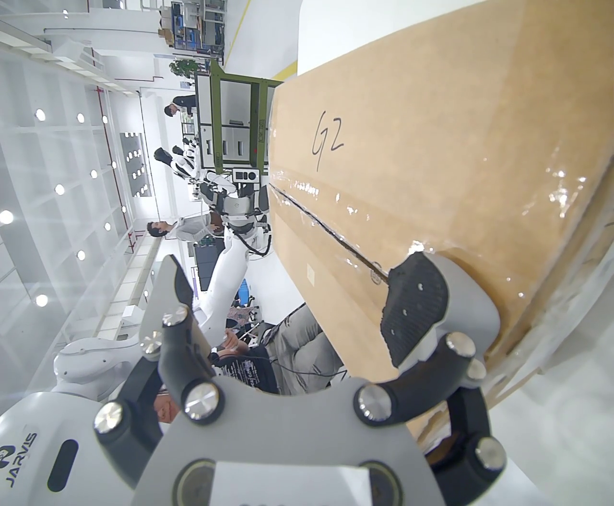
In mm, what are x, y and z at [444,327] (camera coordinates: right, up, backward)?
(46, -25, -68)

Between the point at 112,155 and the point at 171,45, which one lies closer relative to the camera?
the point at 171,45

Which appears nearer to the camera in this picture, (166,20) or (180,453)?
(180,453)

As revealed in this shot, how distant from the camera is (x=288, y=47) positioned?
218.1cm

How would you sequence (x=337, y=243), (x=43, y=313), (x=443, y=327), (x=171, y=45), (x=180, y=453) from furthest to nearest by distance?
(x=171, y=45) → (x=43, y=313) → (x=337, y=243) → (x=443, y=327) → (x=180, y=453)

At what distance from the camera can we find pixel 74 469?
0.280 meters

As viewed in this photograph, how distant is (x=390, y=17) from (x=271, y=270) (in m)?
3.157

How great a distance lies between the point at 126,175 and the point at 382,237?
283.71 inches

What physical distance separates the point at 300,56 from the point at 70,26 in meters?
6.973

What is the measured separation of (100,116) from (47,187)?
101.08 inches

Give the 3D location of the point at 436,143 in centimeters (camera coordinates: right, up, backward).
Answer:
(5.8, 4.3, -9.0)

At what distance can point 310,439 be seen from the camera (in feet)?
0.166

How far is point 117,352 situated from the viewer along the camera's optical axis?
501mm

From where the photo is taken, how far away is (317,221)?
19.9cm

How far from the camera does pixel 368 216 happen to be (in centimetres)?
13.6

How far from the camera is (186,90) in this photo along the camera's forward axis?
5.285 meters

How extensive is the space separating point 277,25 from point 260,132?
171.7 centimetres

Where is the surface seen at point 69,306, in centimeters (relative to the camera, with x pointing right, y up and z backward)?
(-429.8, -114.1, -417.3)

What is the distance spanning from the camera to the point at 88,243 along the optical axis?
4.779 m

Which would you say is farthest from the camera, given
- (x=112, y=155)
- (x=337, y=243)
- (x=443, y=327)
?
(x=112, y=155)

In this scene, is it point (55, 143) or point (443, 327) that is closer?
point (443, 327)

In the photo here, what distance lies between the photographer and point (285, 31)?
7.246 ft

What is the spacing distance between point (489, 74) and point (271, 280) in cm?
335.4
